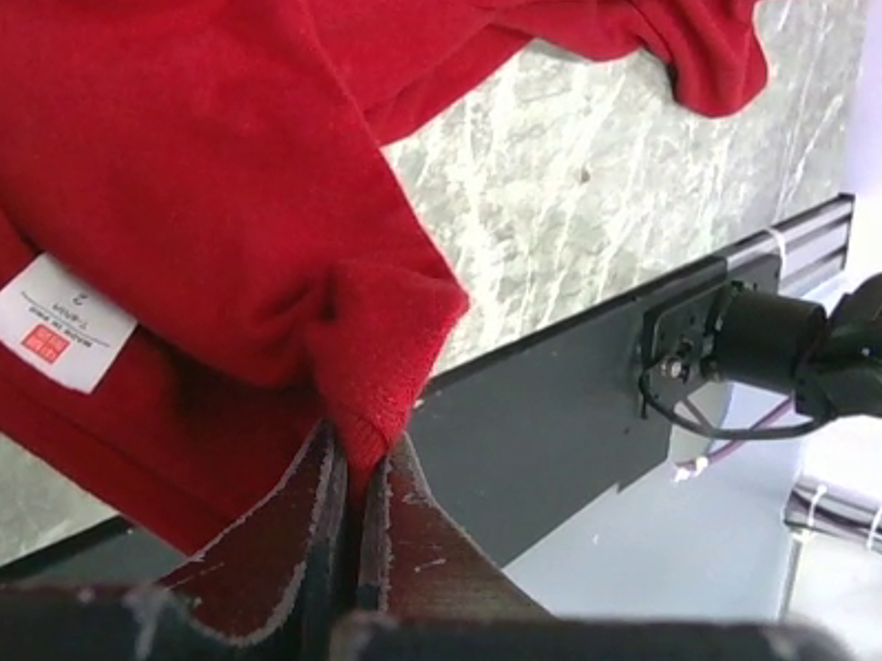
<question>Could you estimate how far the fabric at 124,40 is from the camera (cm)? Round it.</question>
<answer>20</answer>
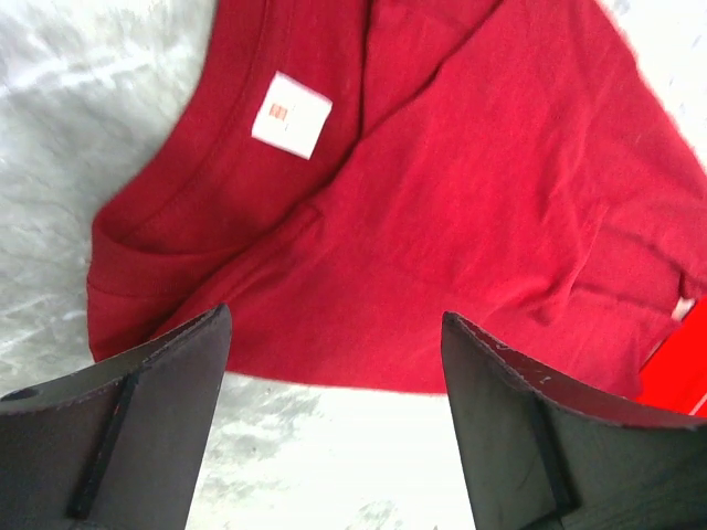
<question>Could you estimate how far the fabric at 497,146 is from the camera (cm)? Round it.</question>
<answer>25</answer>
